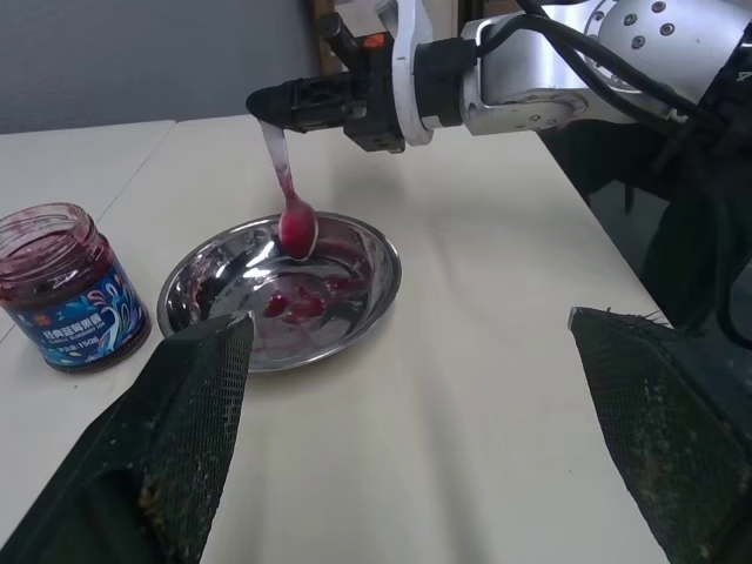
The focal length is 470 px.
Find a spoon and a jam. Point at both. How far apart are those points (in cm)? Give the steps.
Spoon: pixel (284, 176), depth ≈ 29.5 cm
Jam: pixel (46, 241), depth ≈ 22.0 cm
Gap in the image plane ≈ 11.1 cm
Depth gap = 29.5 - 22.0 = 7.5 cm
Total distance = √(gap in the image plane² + depth gap²) = √(11.1² + 7.5²) = 13.4 cm
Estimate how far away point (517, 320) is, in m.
0.263
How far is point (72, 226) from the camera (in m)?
0.227
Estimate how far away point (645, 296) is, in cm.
26.9
